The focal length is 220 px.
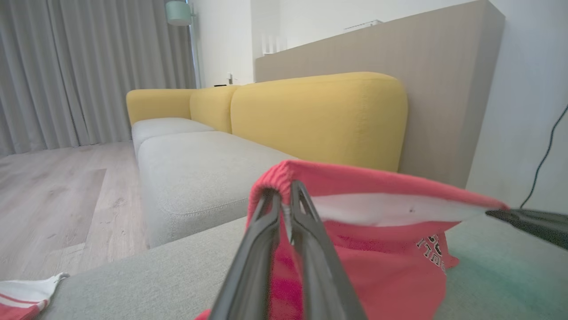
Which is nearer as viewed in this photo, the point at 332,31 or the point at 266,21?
the point at 332,31

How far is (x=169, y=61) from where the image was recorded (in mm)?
3008

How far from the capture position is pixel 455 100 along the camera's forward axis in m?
0.733

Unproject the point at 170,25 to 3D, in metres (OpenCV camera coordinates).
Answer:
(-1.570, -1.983, 2.900)

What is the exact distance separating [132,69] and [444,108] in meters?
3.454

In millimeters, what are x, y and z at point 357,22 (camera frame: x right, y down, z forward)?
(430, -865, 1248)

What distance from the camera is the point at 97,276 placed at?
10.81 inches

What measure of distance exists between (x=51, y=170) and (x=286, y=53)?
85.82 inches

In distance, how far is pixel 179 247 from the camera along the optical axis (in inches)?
12.79

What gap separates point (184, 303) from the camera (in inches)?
8.89

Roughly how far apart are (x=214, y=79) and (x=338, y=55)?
1.922m

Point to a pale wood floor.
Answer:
[53, 187]

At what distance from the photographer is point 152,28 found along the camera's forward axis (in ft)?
9.166

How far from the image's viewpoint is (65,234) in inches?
37.04

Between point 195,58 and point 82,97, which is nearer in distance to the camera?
point 82,97

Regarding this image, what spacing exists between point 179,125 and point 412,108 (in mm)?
1641

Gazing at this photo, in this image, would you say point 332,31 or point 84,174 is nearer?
point 332,31

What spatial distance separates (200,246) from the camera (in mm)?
328

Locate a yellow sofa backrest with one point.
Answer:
(320, 116)
